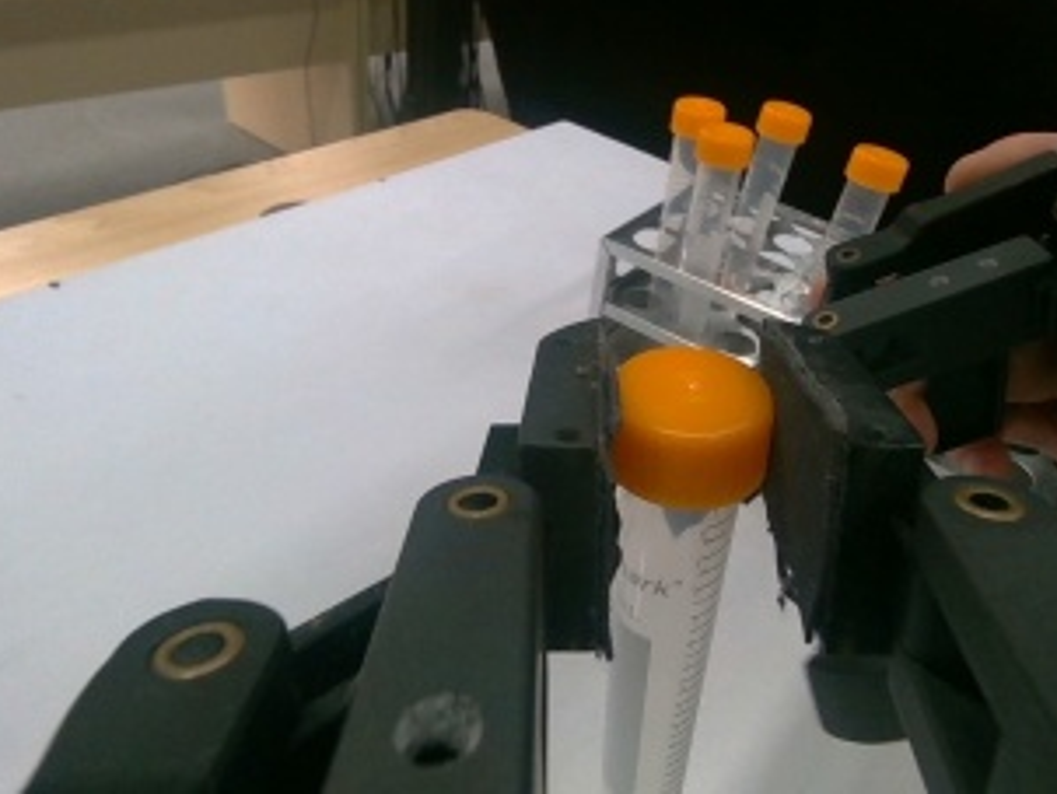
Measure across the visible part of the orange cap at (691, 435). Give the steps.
True span: about 1.9 cm
Opposite edges: (685, 509), (699, 349)
Span in the image = sqrt((699 - 685)^2 + (509 - 349)^2) = 161 px
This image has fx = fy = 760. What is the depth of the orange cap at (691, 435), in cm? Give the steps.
Depth = focal length * true span / span in the image = 760 * 1.9 / 161 = 9.0 cm
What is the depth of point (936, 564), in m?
0.067
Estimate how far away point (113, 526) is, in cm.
25.7
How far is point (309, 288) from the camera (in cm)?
38.7
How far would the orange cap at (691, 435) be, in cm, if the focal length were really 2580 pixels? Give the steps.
Depth = focal length * true span / span in the image = 2580 * 1.9 / 161 = 30.4 cm
